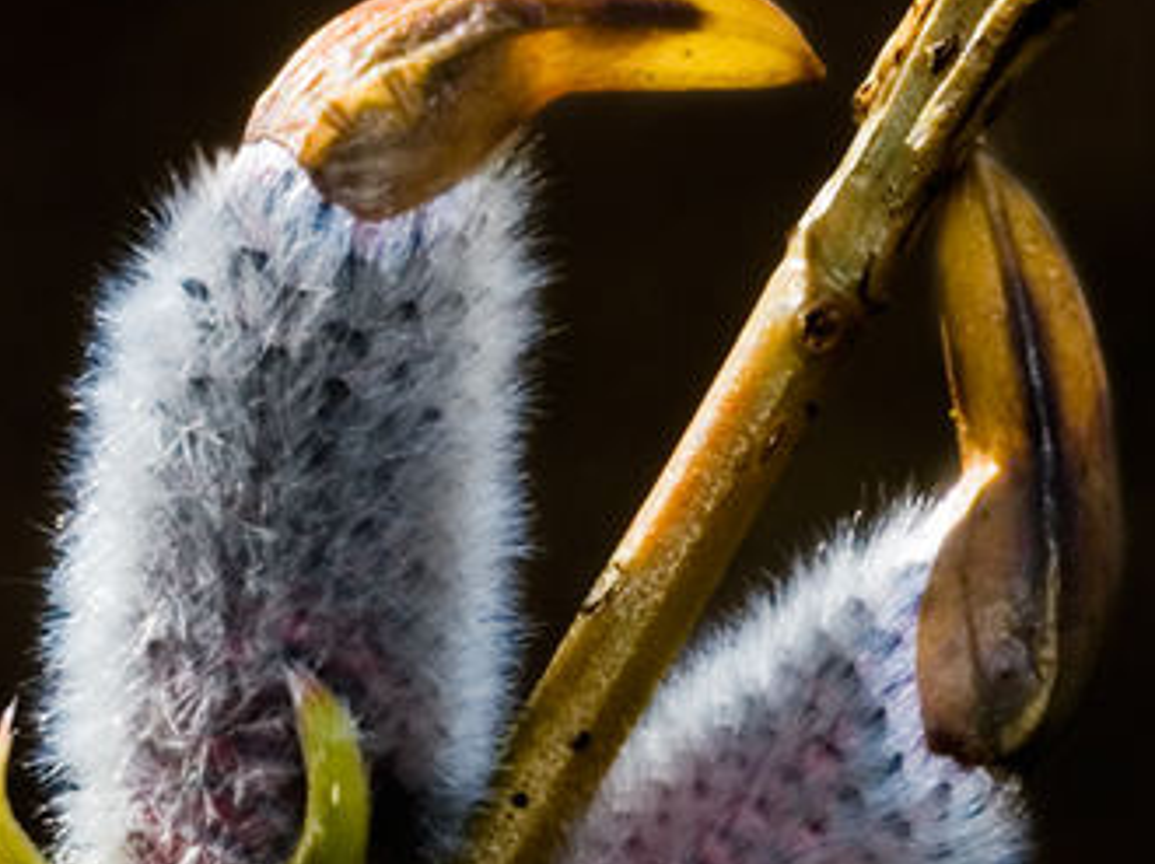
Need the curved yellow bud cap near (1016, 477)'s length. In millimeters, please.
~12 millimetres
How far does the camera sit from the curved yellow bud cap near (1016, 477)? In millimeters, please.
~104 millimetres
